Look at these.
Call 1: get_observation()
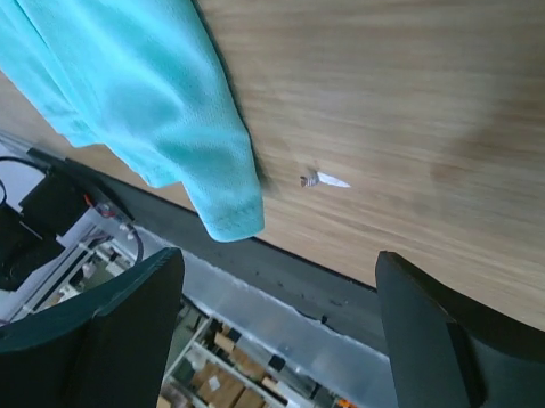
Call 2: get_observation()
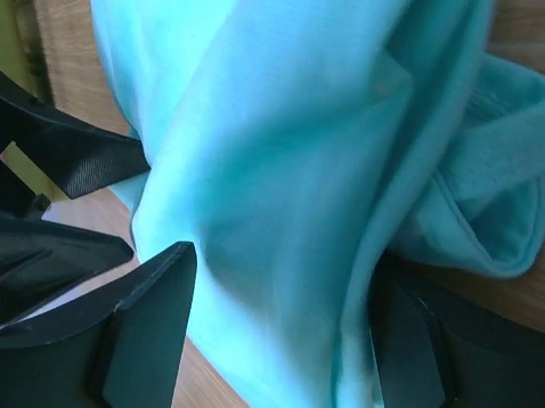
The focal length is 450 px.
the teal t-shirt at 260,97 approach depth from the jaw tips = 0.5 centimetres.
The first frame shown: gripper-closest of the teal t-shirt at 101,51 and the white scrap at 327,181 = The white scrap.
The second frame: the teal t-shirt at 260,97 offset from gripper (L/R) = 0.3 centimetres left.
